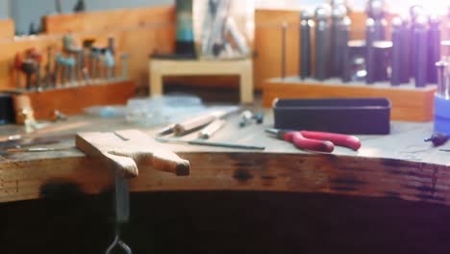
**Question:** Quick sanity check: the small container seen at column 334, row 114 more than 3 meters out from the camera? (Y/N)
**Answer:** N

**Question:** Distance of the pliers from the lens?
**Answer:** 1.60 meters

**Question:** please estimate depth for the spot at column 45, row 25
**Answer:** 2.03 meters

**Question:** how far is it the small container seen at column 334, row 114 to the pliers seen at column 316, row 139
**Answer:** 0.08 meters

